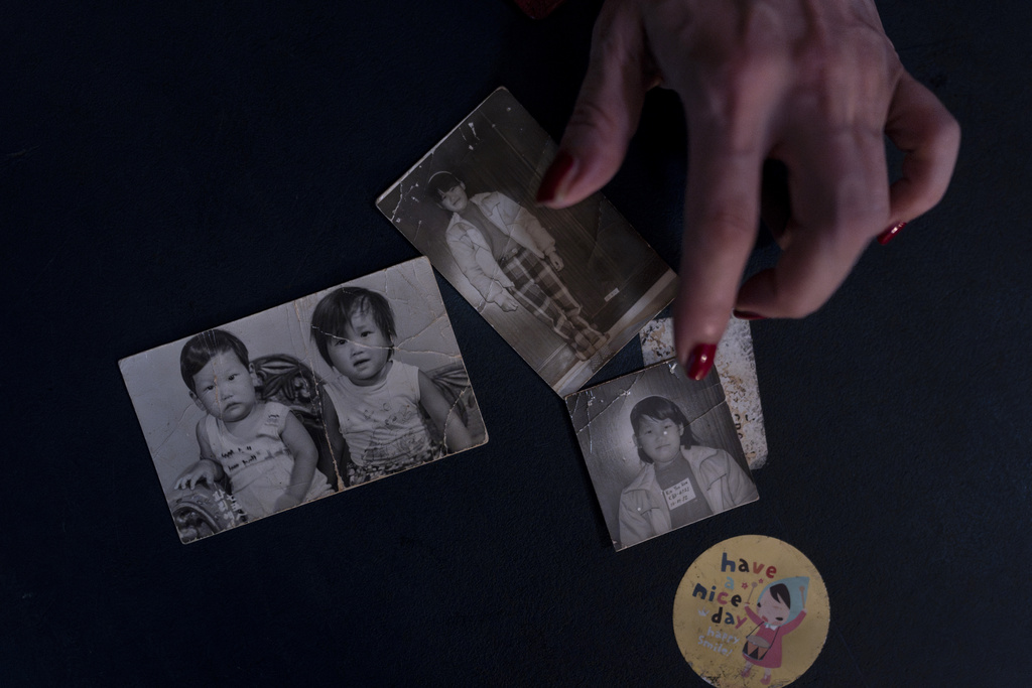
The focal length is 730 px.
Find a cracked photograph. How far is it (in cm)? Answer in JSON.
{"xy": [304, 400], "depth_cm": 23.0}
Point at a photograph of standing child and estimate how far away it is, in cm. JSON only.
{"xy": [527, 247], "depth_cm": 23.2}
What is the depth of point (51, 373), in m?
0.229
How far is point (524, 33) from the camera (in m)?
0.229
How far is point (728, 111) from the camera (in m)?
0.182
